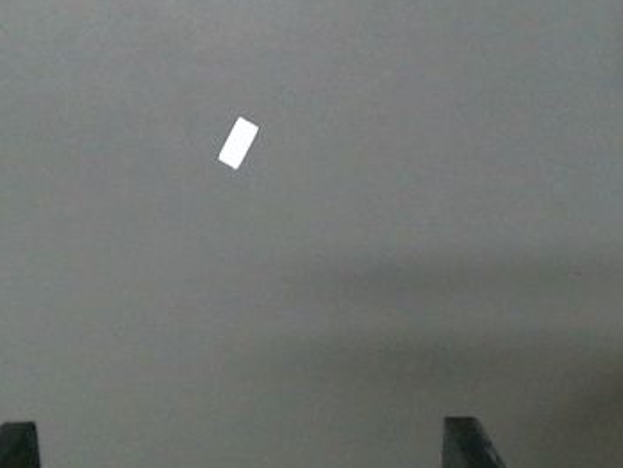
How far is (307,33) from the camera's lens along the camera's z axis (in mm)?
525

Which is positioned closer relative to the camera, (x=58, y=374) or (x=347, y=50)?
(x=347, y=50)

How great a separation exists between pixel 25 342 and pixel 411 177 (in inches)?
13.70

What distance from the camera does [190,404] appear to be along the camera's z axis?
590mm

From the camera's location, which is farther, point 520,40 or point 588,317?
point 588,317

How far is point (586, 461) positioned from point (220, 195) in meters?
0.38

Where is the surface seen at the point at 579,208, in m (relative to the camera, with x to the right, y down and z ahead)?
(0.212, -0.021, 0.554)

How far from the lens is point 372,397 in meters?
0.59

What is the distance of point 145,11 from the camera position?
521 mm

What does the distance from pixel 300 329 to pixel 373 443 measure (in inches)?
4.68

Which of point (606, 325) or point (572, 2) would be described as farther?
point (606, 325)

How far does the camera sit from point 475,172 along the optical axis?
0.55 metres

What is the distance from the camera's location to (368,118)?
0.54 m

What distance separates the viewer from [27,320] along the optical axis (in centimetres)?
57.4

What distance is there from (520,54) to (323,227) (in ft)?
0.66

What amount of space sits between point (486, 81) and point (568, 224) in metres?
0.13

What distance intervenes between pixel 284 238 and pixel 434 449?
0.728 ft

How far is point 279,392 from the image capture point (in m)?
0.59

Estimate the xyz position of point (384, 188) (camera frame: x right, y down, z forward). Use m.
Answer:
(0.058, -0.037, 0.551)

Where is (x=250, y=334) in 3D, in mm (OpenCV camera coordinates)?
(-51, 83, 577)

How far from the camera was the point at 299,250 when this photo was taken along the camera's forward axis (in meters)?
0.56
